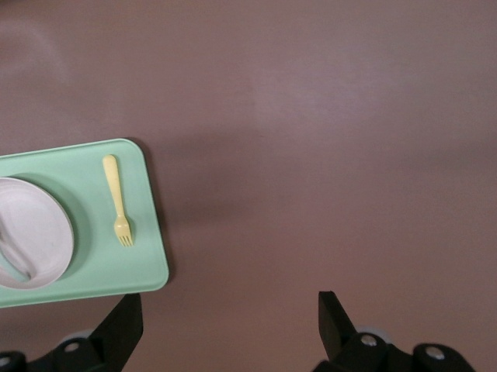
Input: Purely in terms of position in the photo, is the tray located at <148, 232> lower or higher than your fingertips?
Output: The tray located at <148, 232> is higher in the photo.
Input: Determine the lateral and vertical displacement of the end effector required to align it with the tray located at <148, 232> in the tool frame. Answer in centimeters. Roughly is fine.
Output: It's 16 centimeters left and 6 centimeters down.
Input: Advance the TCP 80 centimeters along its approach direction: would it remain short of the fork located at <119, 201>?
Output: No.
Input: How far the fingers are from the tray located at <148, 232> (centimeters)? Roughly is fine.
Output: 38 centimeters in a straight line.
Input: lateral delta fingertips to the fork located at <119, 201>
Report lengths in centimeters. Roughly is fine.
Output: 20 centimeters left or so.
